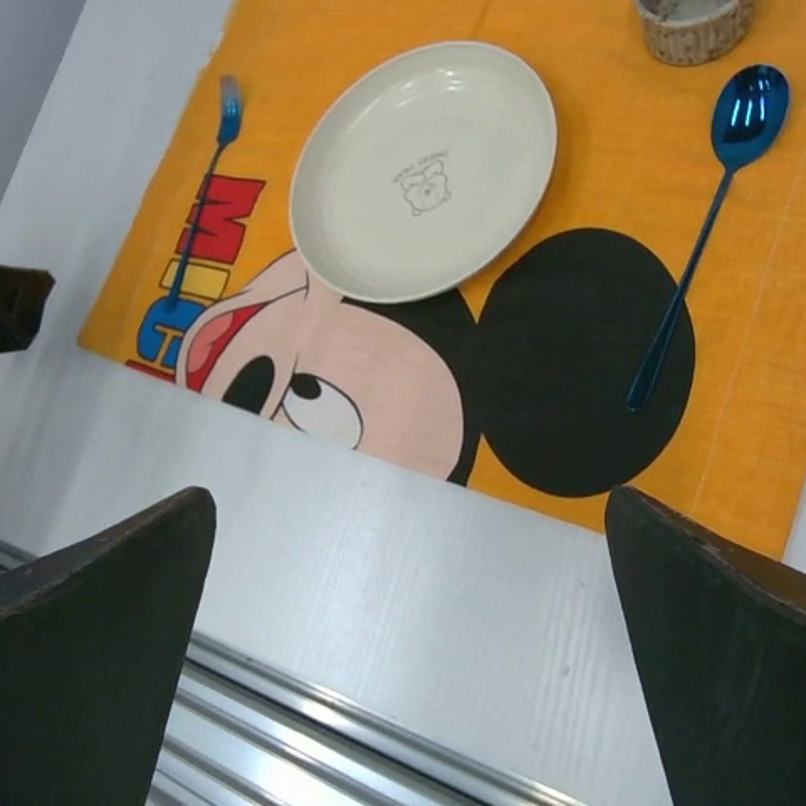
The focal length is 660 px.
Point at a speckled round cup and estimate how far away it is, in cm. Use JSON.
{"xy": [687, 32], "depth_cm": 38.9}
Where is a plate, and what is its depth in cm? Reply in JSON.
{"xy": [422, 172], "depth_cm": 46.9}
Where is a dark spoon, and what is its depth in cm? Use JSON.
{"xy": [754, 99], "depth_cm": 36.4}
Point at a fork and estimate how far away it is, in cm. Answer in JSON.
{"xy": [229, 84], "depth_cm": 57.5}
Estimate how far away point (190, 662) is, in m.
0.44
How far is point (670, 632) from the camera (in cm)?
11.3
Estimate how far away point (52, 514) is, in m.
0.54
